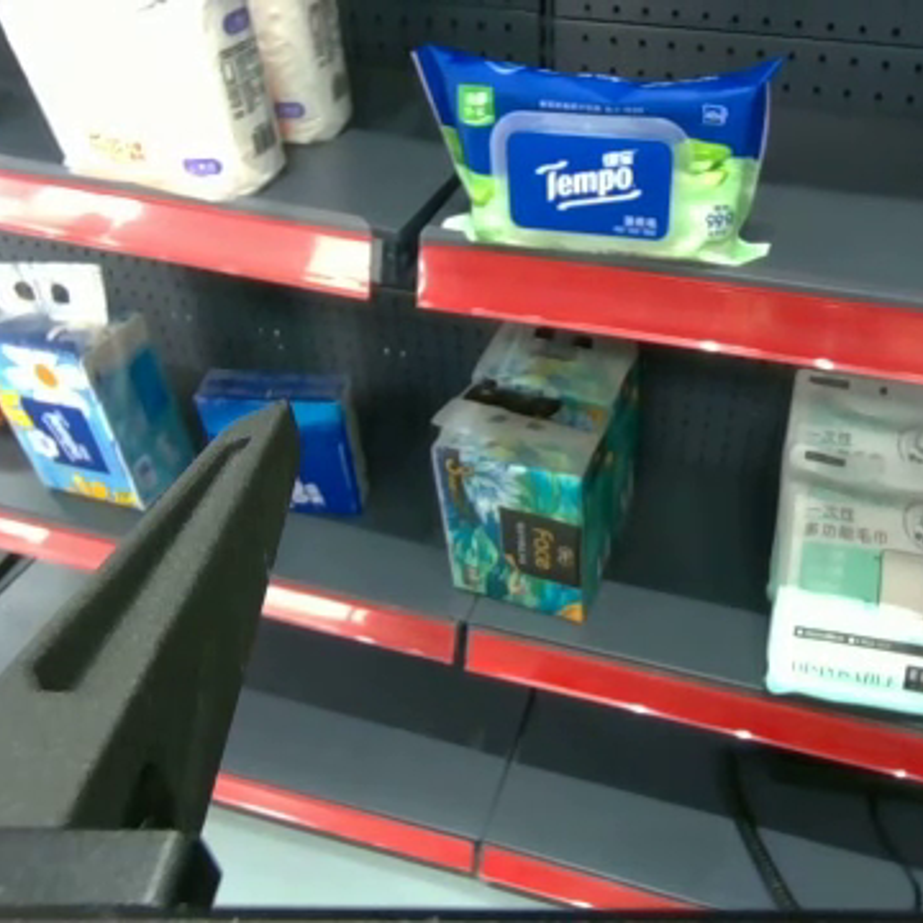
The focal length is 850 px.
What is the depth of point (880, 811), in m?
1.020
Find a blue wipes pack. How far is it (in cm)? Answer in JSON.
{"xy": [603, 162], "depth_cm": 47.2}
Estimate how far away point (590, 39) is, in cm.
69.7
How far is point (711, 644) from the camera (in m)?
0.772
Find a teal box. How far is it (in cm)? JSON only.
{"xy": [73, 373], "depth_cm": 75.5}
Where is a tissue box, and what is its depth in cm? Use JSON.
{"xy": [329, 490], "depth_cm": 84.8}
